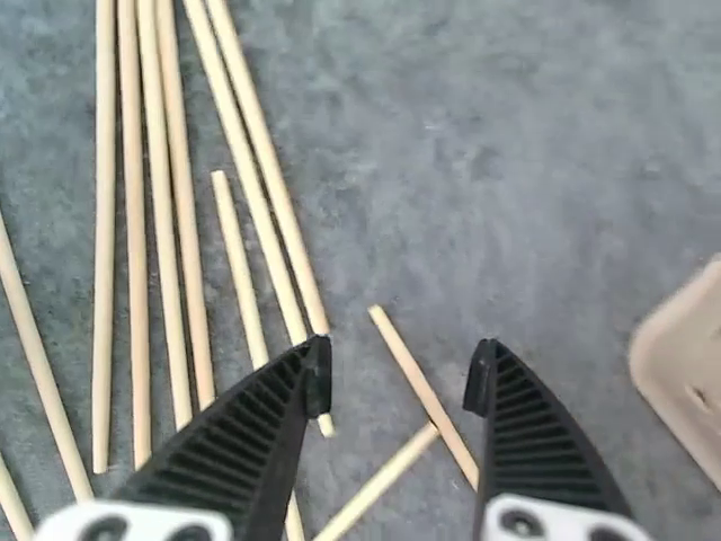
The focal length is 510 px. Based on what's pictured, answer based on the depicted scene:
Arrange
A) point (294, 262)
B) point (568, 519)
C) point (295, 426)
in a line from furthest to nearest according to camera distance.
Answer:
point (294, 262), point (295, 426), point (568, 519)

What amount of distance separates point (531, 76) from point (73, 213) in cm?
17.6

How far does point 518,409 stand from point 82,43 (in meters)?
0.188

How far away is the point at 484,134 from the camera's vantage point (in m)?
0.193

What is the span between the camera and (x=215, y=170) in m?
0.185

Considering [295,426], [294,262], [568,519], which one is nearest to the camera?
[568,519]

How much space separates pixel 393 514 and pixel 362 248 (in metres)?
0.103

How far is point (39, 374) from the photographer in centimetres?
18.1

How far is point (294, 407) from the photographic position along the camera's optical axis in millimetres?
109

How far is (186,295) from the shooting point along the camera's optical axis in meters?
0.182

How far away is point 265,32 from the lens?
186mm

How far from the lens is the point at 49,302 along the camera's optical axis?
0.594ft

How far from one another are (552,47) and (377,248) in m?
0.102

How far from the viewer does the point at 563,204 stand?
0.645 feet

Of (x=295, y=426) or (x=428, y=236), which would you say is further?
(x=428, y=236)

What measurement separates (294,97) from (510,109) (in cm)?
8.2

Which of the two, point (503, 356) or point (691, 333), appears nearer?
point (503, 356)

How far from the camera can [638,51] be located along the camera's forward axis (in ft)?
0.652

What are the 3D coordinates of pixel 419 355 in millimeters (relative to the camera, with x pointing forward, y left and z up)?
(194, -18, -32)

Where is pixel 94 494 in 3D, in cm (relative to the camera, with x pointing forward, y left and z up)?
(18.6, 10.2, -8.2)

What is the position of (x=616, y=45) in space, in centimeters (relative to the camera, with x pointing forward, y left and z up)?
(19.8, -9.5, 8.8)

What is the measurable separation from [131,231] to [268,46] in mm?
83

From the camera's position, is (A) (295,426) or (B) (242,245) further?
(B) (242,245)
